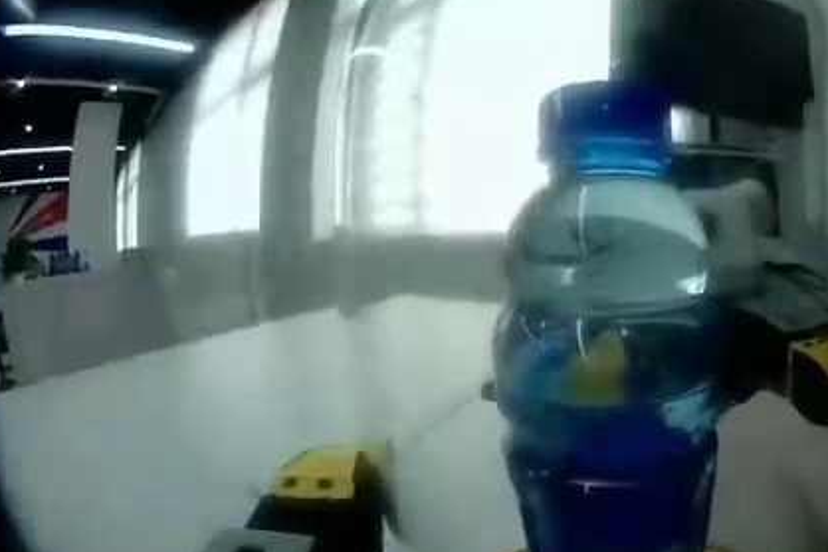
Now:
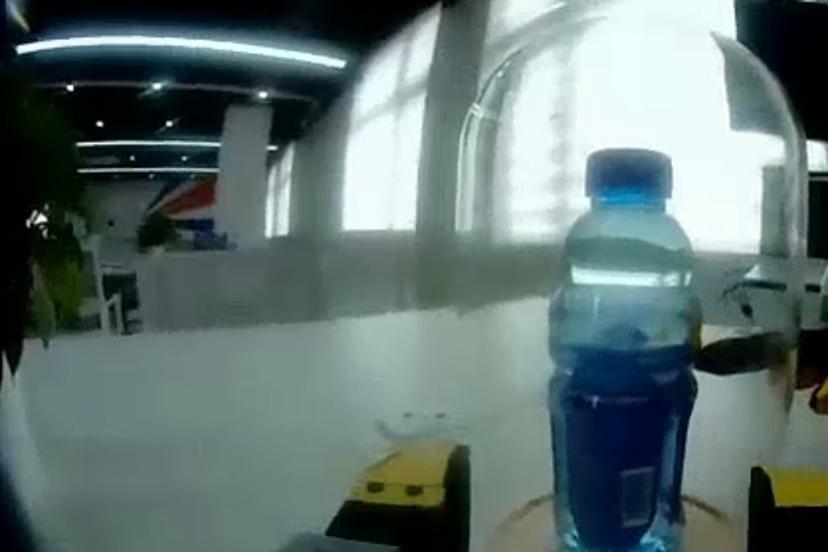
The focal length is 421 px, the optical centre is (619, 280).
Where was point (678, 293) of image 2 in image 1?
[707, 301]
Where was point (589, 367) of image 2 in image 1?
[593, 434]
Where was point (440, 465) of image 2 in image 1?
on the gripper
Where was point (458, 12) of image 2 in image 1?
out of view
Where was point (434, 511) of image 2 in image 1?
on the gripper
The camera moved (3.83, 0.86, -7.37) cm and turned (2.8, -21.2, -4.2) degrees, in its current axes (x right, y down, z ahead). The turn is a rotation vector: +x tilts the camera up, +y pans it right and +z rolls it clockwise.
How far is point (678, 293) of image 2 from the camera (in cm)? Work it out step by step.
Match in image 1: (707, 301)
Lens distortion: small
With the camera's turn undone = (707, 301) rotated by (-2.8, 21.2, 4.2) degrees = (890, 341)
Shift in x = 890 − 678 = 212 px
Pixels from centre = 890 − 619 = 271 px
Depth = (focal length × move right − pixels from centre × move ahead) / shift = (421 × 3.83 − 271 × (-7.37)) / 212 = (1612.43 − (-1997.27)) / 212 = 3609.7 / 212 = 17.0 cm
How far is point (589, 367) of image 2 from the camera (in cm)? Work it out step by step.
Match in image 1: (593, 434)
Lens distortion: small
With the camera's turn undone = (593, 434) rotated by (-2.8, 21.2, 4.2) degrees = (741, 469)
Shift in x = 741 − 589 = 152 px
Pixels from centre = 741 − 619 = 122 px
Depth = (focal length × move right − pixels from centre × move ahead) / shift = (421 × 3.83 − 122 × (-7.37)) / 152 = (1612.43 − (-899.14)) / 152 = 2511.57 / 152 = 16.5 cm
